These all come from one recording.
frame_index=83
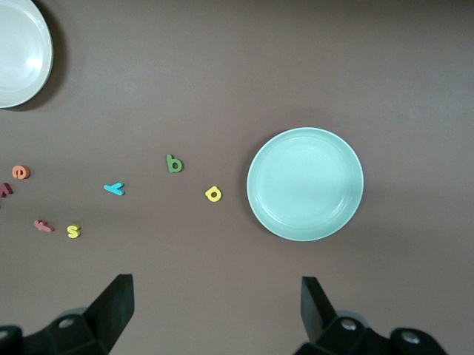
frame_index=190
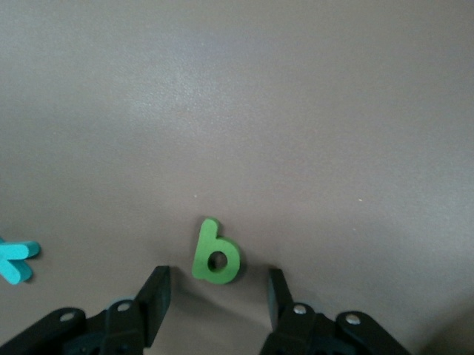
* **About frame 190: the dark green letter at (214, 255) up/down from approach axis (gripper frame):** up by 18 mm
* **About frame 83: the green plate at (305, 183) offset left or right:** right by 132 mm
